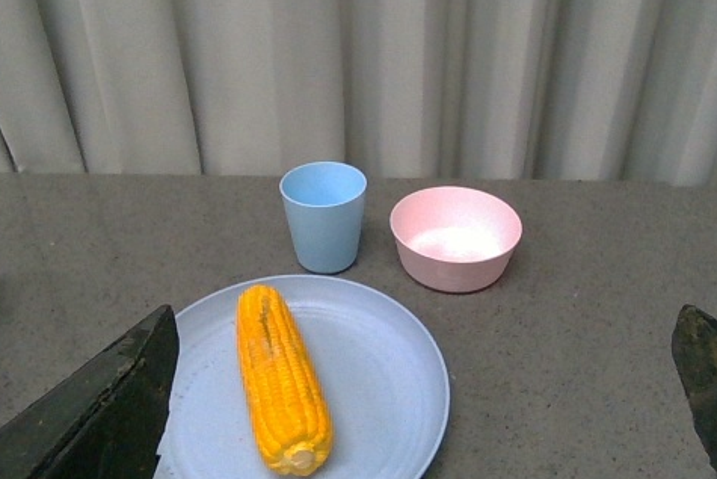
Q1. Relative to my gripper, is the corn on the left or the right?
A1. left

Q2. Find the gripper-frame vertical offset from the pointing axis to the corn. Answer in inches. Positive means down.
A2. 9.1

